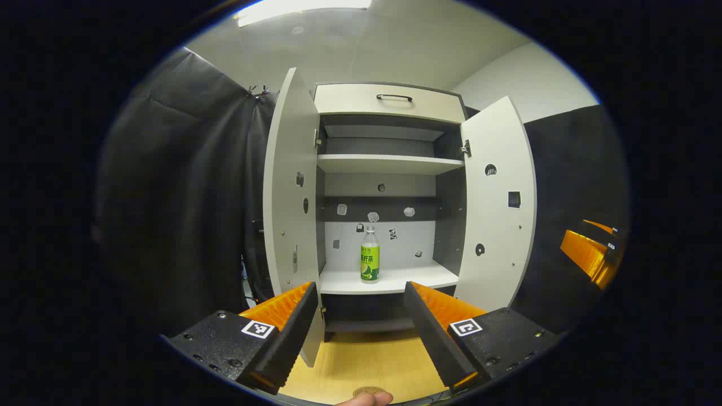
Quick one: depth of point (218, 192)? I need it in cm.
around 57.4 cm
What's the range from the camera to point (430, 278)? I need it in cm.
around 54.4 cm
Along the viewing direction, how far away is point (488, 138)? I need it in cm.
around 35.3 cm
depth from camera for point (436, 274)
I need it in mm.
around 564 mm
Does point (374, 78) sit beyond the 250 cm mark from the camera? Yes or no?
no
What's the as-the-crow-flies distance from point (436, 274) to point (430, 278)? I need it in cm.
around 3.6 cm
